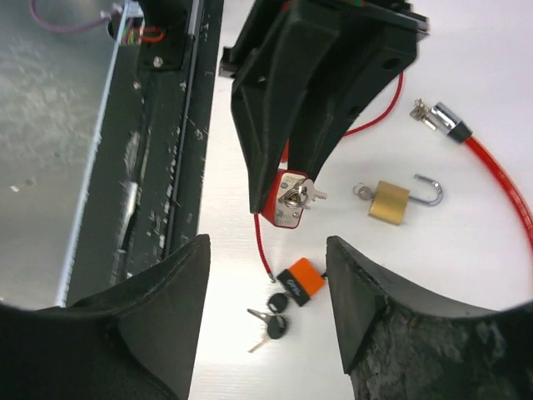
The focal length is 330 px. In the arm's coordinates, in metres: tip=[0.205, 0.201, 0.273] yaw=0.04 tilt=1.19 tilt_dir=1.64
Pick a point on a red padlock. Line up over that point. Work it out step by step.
Red padlock: pixel (284, 216)
Spot straight below the gripper: (286, 285)
Offset right in the picture ≈ 0.006 m
Offset up in the picture ≈ 0.023 m
Picture right, in the arm's axes = (cos(yaw), sin(yaw)) = (cos(0.04), sin(0.04)) = (0.999, 0.040)
Picture up, in the arm's axes = (-sin(yaw), cos(yaw)) = (-0.040, 0.999)
Move = offset right × picture right + offset up × picture up = 0.006 × (0.999, 0.040) + 0.023 × (-0.040, 0.999) = (0.005, 0.023) m
Target = tip + move = (0.205, 0.201) + (0.005, 0.023) = (0.210, 0.224) m
Distance to move = √(0.005² + 0.023²) = 0.024 m
Lined up before the move (within 0.02 m)? 0.024 ≥ 0.02, so no
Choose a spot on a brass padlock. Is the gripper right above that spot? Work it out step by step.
Brass padlock: pixel (391, 199)
Spot straight below the gripper: (286, 285)
Offset right in the picture ≈ 0.133 m
Offset up in the picture ≈ 0.105 m
Picture right, in the arm's axes = (cos(yaw), sin(yaw)) = (cos(0.04), sin(0.04)) = (0.999, 0.040)
Picture up, in the arm's axes = (-sin(yaw), cos(yaw)) = (-0.040, 0.999)
Move = offset right × picture right + offset up × picture up = 0.133 × (0.999, 0.040) + 0.105 × (-0.040, 0.999) = (0.129, 0.110) m
Target = tip + move = (0.205, 0.201) + (0.129, 0.110) = (0.334, 0.311) m
Distance to move = √(0.129² + 0.110²) = 0.170 m
Lined up (within 0.02 m)? 0.170 ≥ 0.02, so no
